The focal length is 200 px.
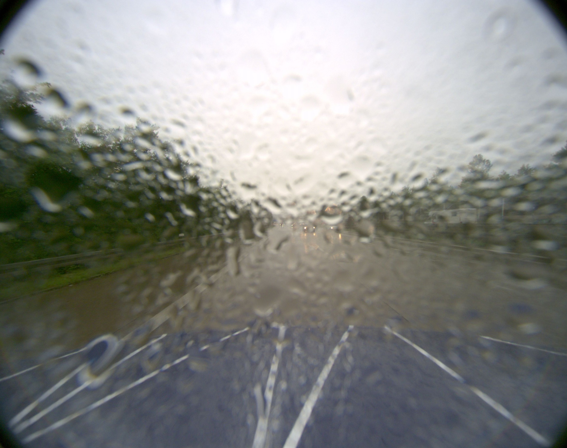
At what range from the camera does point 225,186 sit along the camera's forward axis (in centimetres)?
3584

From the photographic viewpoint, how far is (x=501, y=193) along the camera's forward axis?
1311 inches

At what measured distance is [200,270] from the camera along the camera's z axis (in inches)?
289

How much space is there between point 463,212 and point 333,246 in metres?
24.1

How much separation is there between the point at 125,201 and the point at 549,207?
1918 inches

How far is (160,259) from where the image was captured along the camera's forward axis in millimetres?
9353

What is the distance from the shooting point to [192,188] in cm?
1896

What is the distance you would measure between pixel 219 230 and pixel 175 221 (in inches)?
427

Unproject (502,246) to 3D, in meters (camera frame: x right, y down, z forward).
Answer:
(10.42, 0.98, 9.53)

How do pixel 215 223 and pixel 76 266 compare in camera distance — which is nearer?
pixel 76 266

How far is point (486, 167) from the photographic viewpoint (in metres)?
55.6

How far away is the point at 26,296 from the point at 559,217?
4725cm

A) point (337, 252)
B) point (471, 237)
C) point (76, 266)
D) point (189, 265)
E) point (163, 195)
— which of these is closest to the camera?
point (76, 266)

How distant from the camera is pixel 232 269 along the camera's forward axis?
7.32 m

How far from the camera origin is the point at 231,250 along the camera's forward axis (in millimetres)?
12128

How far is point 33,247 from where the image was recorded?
8.36 m

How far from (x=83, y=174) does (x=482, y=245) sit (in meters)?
21.4

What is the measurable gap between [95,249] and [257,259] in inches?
349

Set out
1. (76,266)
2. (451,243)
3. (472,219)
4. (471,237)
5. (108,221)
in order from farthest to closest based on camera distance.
1. (472,219)
2. (108,221)
3. (451,243)
4. (471,237)
5. (76,266)

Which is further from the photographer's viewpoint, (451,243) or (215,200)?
(215,200)

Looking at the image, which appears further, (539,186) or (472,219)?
(539,186)

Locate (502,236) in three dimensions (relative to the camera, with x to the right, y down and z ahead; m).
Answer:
(10.78, 0.51, 9.86)

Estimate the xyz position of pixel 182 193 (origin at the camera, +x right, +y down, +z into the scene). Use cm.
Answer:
(-889, -286, 1725)
